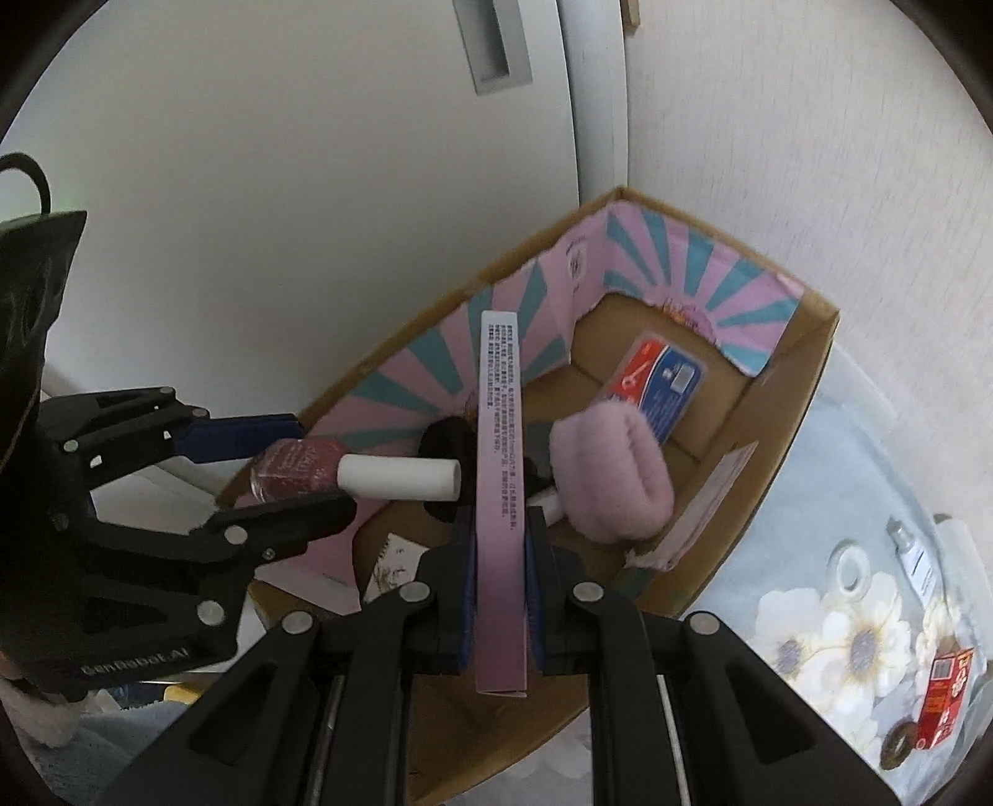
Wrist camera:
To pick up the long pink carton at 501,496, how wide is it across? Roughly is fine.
13 mm
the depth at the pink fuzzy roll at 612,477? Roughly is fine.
163 mm
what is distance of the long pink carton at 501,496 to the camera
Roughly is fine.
106 mm
